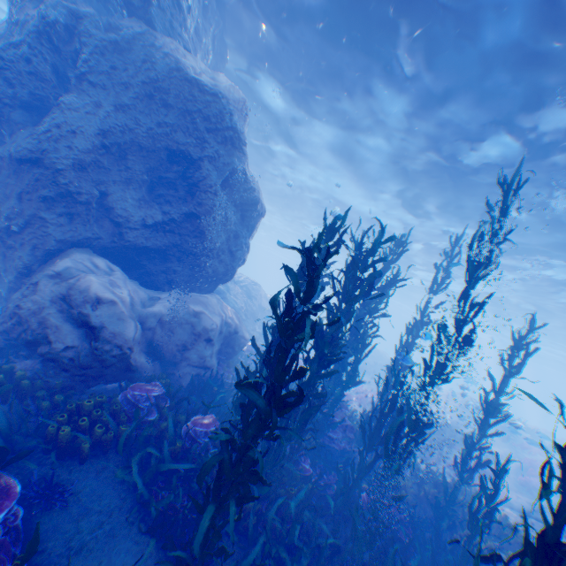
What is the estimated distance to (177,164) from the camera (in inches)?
348

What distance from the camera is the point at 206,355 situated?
343 inches

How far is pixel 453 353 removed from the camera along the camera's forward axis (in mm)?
5445

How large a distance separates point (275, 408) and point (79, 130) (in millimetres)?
8320

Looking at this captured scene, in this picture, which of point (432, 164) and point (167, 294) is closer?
point (167, 294)

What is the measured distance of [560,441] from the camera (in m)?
30.9

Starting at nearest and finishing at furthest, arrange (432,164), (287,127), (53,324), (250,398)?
(250,398) < (53,324) < (432,164) < (287,127)

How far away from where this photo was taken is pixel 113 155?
796 centimetres

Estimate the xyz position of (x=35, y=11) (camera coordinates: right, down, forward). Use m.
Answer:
(-6.57, -7.23, 7.52)

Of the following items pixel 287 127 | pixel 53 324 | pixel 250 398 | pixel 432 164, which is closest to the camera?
pixel 250 398

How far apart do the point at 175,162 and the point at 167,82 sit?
81.1 inches

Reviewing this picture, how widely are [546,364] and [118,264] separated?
72940mm

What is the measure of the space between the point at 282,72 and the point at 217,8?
2.98 meters

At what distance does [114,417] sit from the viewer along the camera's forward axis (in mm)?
6125

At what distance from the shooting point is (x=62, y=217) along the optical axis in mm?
7672

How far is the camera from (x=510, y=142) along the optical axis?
995cm

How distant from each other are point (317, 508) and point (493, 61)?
12.4 meters

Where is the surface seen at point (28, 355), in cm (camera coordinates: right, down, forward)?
(-613, 174, 683)

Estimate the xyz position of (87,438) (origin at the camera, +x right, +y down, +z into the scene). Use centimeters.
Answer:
(-379, 302, 550)

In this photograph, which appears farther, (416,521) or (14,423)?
(416,521)

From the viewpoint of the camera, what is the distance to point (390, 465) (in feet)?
18.3

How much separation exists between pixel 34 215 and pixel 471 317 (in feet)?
35.1
